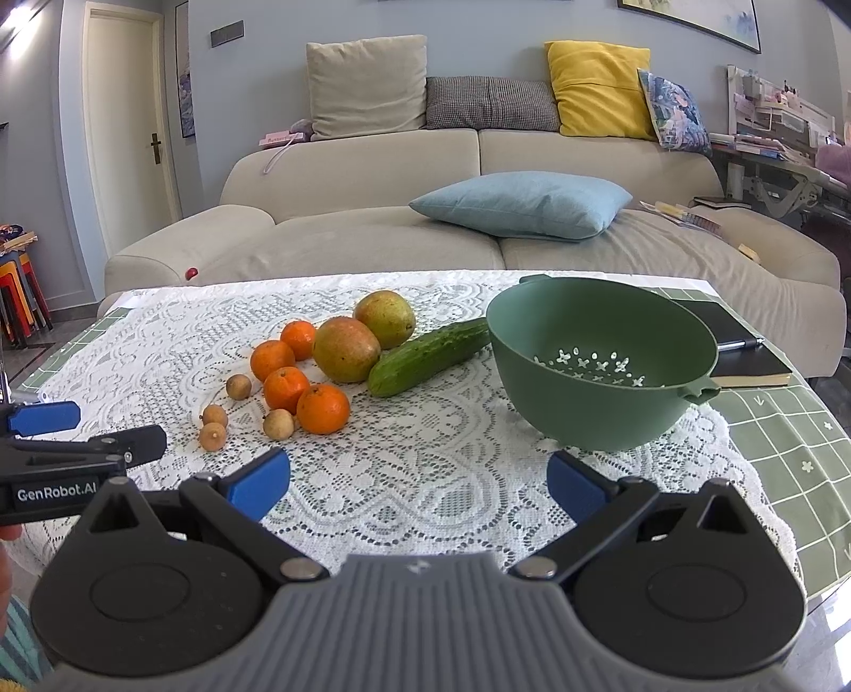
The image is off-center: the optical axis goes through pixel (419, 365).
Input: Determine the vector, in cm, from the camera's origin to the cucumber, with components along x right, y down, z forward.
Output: (-0.6, 0.4, 36.2)
